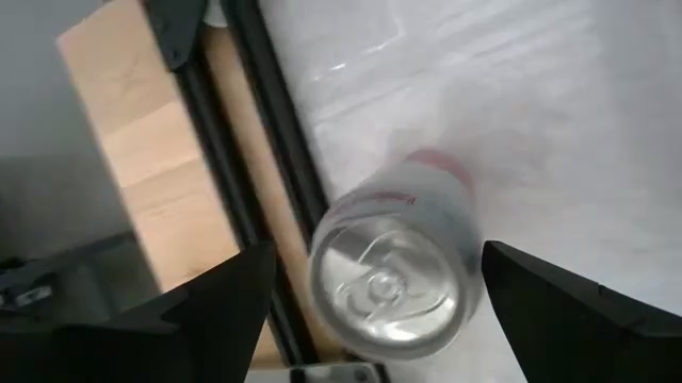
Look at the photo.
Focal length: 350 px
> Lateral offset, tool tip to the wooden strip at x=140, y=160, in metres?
0.183 left
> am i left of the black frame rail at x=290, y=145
no
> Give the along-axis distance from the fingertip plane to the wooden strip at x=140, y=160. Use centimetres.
18.5
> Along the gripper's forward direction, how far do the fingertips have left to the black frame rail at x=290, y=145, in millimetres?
139
